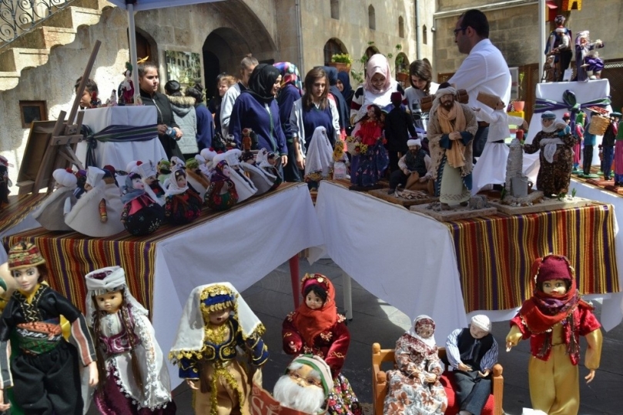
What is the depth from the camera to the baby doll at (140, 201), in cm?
280.1
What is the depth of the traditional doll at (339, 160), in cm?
445.7
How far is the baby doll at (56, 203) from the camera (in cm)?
292.2
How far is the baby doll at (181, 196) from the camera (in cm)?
298.6
